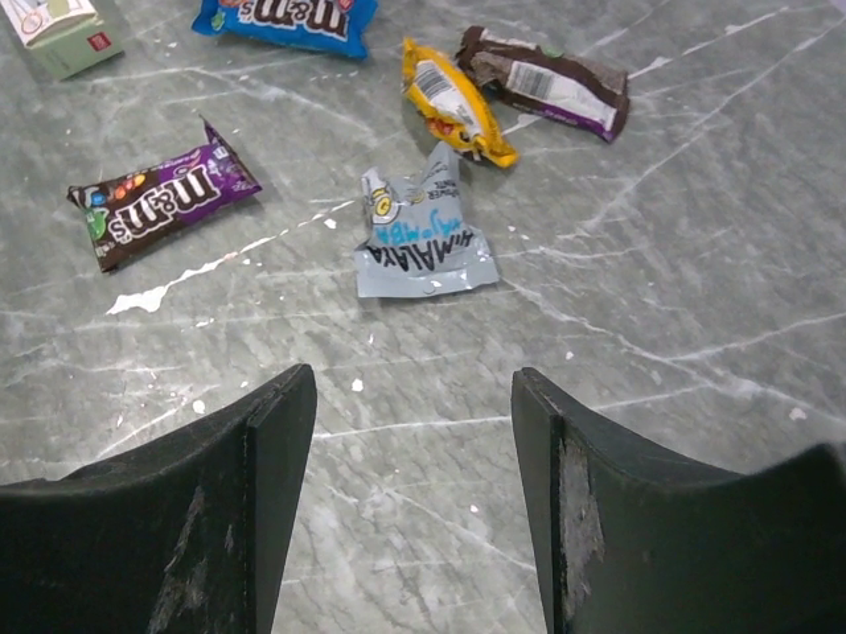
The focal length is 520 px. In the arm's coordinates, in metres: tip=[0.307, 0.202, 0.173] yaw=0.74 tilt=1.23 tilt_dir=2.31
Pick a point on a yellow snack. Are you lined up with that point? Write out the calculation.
Yellow snack: pixel (459, 118)
Spot straight below the gripper: (425, 438)
Offset right in the image: about 0.020 m
Offset up in the image: about 0.200 m
Image right, in the arm's axes = (cos(yaw), sin(yaw)) = (cos(0.74), sin(0.74)) = (0.738, 0.674)
Image up, in the arm's axes = (-sin(yaw), cos(yaw)) = (-0.674, 0.738)
Move = offset right * image right + offset up * image up = 0.020 * (0.738, 0.674) + 0.200 * (-0.674, 0.738) = (-0.120, 0.161) m
Goal = tip + move = (0.307, 0.202) + (-0.120, 0.161) = (0.187, 0.363) m
Distance to move = sqrt((-0.120)^2 + 0.161^2) = 0.201 m
Lined up (within 0.02 m)? 0.201 >= 0.02, so no
